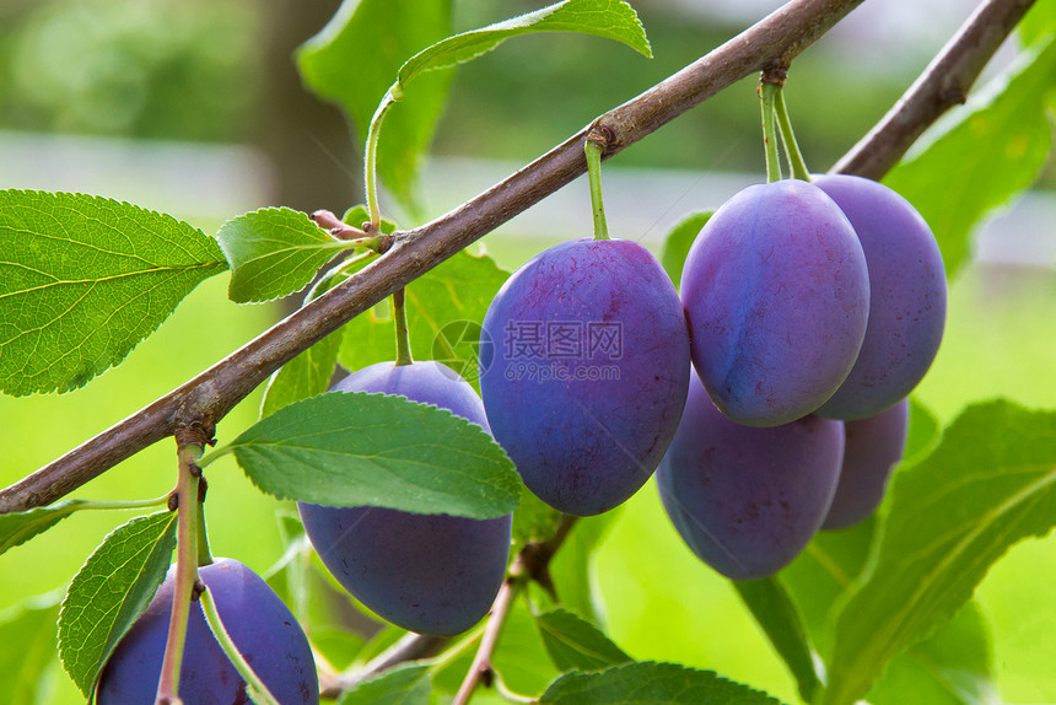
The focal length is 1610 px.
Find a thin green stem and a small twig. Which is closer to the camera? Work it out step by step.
Thin green stem: at (375, 159), depth: about 31.1 cm
Small twig: at (386, 662), depth: about 37.0 cm
Depths: 31.1 < 37.0
Closer to the camera: thin green stem
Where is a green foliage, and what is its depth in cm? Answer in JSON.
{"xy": [376, 456], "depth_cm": 25.7}
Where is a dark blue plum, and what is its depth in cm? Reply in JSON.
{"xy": [415, 544], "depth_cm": 27.6}
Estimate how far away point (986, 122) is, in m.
0.445
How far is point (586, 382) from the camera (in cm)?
26.2
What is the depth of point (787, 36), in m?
0.284
